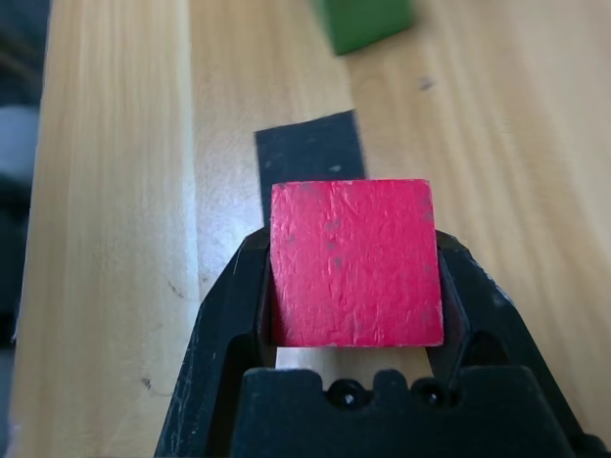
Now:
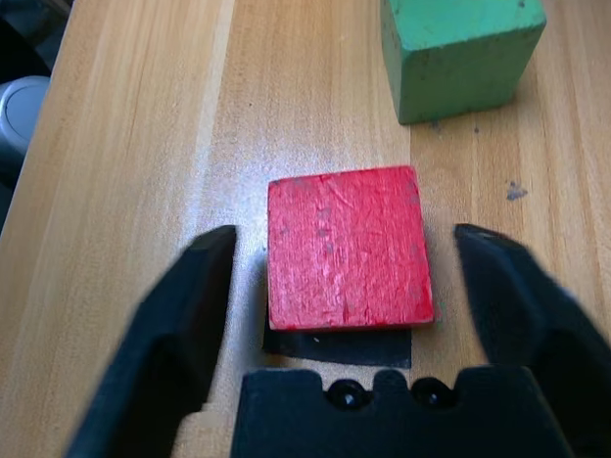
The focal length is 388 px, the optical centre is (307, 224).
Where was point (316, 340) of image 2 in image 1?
hidden
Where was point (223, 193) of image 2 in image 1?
[209, 134]
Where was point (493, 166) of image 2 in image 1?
[407, 70]
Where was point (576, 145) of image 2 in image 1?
[463, 42]
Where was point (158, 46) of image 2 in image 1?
[131, 38]
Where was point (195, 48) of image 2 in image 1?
[162, 34]
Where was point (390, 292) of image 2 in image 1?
moved
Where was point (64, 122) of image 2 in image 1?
[65, 112]
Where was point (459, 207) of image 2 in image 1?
[388, 103]
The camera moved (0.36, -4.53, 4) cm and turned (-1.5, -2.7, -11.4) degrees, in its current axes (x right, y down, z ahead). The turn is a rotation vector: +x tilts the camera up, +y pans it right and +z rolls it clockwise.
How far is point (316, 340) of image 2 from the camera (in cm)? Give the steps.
Same point in image 1: hidden, so can't triangulate
Estimated depth: about 12.8 cm
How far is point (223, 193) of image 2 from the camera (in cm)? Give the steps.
Same point in image 1: (209, 134)
Lens distortion: small
Without the rotation = (209, 134) rotated by (1.5, 2.7, 11.4) degrees = (248, 108)
Parallax in y = 108 - 193 = -85 px
Pixels from centre = 108 - 224 = -116 px
Depth = (focal length * move down - pixels from centre * move ahead) / parallax = (388 * (-4.53) - (-116) * 4) / (-85) = (-1757.64 - (-464)) / (-85) = -1293.64 / (-85) = 15.2 cm
